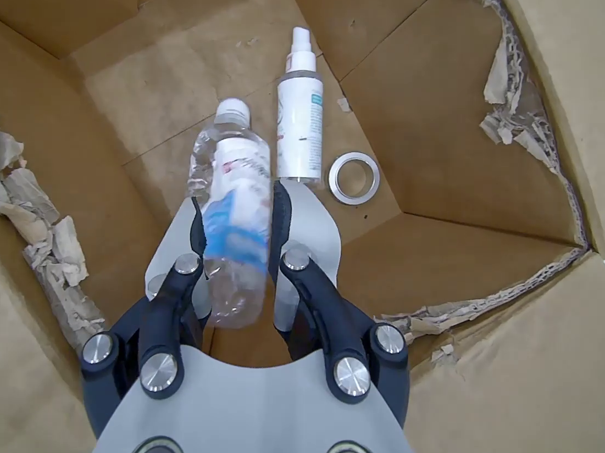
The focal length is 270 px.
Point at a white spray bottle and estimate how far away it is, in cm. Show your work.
Location: (299, 131)
Edges: (277, 104), (322, 105)
Size in the image = sqrt((322 - 277)^2 + (105 - 104)^2) = 45 px
Actual size: about 3.9 cm
Distance from the camera = focal length * actual size / size in the image = 270 * 3.9 / 45 = 23.4 cm
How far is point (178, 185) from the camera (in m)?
0.255
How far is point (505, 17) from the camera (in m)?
0.102
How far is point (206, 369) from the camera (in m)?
0.060
